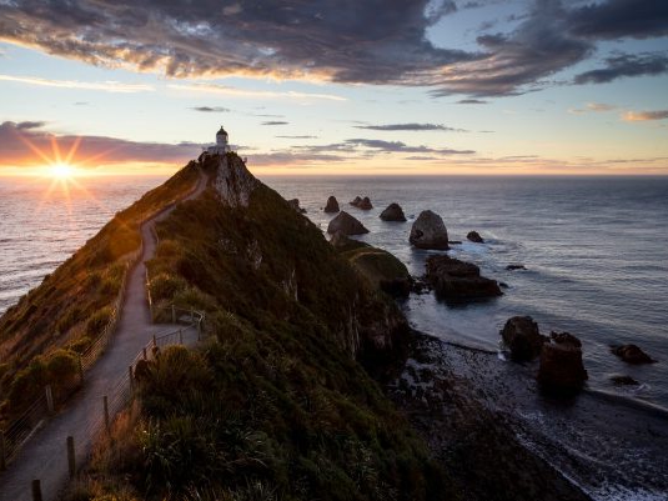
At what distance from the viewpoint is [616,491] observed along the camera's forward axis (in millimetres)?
27799

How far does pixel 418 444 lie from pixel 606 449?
18566 mm

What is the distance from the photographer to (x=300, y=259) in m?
49.2

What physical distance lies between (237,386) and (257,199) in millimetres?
49181

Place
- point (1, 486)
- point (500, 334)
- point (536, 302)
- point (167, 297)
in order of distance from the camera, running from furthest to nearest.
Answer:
point (536, 302)
point (500, 334)
point (167, 297)
point (1, 486)

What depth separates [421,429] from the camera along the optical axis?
112 ft

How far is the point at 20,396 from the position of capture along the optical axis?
13.5m

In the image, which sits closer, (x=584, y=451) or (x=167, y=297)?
(x=167, y=297)

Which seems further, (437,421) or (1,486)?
(437,421)

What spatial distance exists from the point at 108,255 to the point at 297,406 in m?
25.3

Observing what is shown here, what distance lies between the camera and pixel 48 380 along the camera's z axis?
13297mm

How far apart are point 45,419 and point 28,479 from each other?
2.83 m

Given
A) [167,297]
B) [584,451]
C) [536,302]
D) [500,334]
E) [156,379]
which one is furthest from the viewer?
[536,302]

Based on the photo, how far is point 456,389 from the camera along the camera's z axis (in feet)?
132

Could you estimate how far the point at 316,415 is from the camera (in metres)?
14.8

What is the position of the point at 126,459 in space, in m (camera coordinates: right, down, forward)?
(-4.14, 4.16, 8.99)

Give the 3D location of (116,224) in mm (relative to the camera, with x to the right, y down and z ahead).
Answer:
(-22104, -2663, 45777)

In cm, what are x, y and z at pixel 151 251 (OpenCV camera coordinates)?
(-1274, 9, 3145)

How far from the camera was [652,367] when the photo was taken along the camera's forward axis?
43066 mm

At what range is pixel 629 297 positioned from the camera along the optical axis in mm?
62676

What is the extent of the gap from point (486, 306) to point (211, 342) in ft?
178

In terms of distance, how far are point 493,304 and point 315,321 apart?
125 ft

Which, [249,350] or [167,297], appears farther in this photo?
[167,297]
